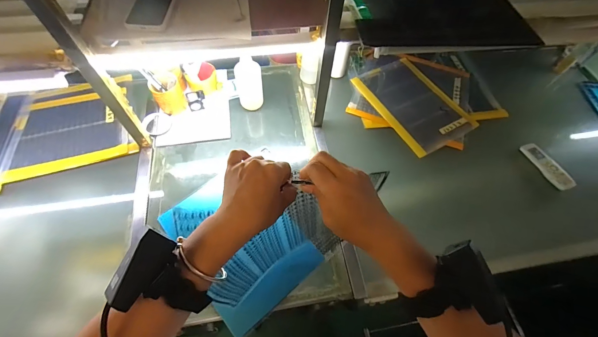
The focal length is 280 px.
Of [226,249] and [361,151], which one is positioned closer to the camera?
[226,249]

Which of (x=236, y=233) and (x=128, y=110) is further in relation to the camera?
(x=128, y=110)

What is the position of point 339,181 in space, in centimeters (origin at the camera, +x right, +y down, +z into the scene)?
(4.4, 1.4, 30.4)

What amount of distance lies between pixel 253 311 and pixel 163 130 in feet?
1.863

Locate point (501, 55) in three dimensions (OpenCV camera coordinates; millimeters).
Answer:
(838, -464, 1157)

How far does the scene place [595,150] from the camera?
3.298 feet

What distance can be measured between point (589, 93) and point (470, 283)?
49.84 inches

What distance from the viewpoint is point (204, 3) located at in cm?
62.2

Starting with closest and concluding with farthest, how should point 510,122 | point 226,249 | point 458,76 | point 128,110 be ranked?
point 226,249 < point 128,110 < point 510,122 < point 458,76

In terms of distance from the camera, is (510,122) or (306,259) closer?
(306,259)

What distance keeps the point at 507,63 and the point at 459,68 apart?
302mm

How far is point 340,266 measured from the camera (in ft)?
2.178

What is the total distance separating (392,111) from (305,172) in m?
0.663

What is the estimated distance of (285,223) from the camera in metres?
0.654

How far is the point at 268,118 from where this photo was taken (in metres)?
0.891

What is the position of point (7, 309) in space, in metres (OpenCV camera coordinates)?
(-0.679, 0.329, 0.645)

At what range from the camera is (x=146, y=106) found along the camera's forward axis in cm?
86.1

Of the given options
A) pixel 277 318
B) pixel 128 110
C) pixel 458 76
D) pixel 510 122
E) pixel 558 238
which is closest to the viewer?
pixel 128 110

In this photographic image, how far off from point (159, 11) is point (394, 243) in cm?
64.5

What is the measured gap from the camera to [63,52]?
0.534m

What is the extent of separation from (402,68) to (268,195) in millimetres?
893

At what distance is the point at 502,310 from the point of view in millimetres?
256

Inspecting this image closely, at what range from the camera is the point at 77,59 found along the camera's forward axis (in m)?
0.543
